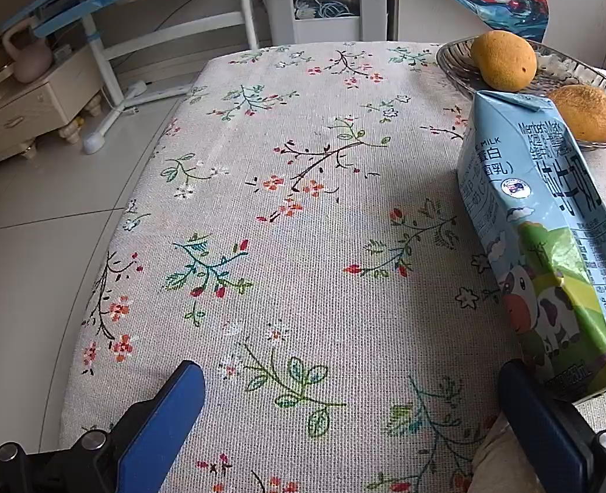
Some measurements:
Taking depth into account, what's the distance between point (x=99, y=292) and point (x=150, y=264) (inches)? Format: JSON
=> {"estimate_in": 1.1}
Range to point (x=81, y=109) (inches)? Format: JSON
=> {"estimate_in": 46.5}
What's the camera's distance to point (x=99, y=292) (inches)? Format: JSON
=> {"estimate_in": 5.5}
